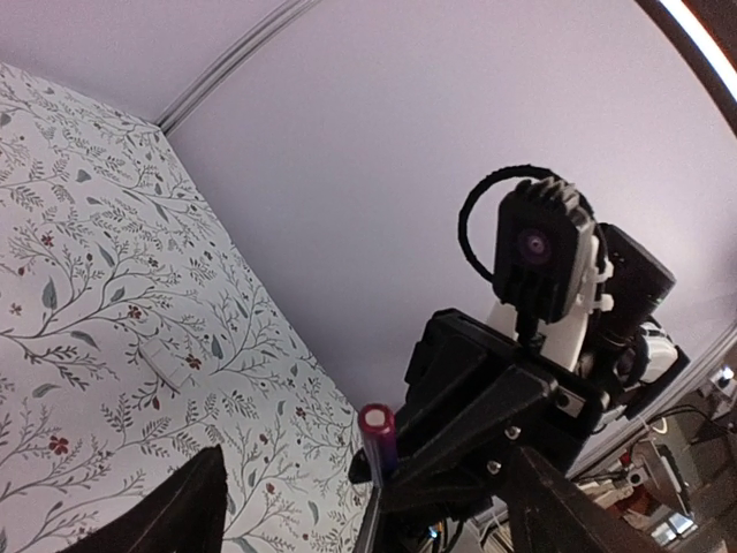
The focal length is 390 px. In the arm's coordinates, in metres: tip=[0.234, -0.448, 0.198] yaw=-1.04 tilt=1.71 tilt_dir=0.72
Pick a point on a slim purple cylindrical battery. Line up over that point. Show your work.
Slim purple cylindrical battery: at (374, 417)
Spot straight below the gripper: below the image
Gap right in the image ≈ -0.005 m
Gap up in the image ≈ 0.013 m
Image right, in the arm's axes = (cos(yaw), sin(yaw)) = (cos(-1.04), sin(-1.04)) = (0.506, -0.862)
Image up, in the arm's axes = (-sin(yaw), cos(yaw)) = (0.862, 0.506)
Move = gap right × image right + gap up × image up = -0.005 × (0.506, -0.862) + 0.013 × (0.862, 0.506) = (0.009, 0.011) m
Goal = tip + move = (0.234, -0.448) + (0.009, 0.011) = (0.243, -0.437) m
Distance to move = √(0.009² + 0.011²) = 0.014 m
Already lined up (within 0.02 m)? 0.014 < 0.02, so yes
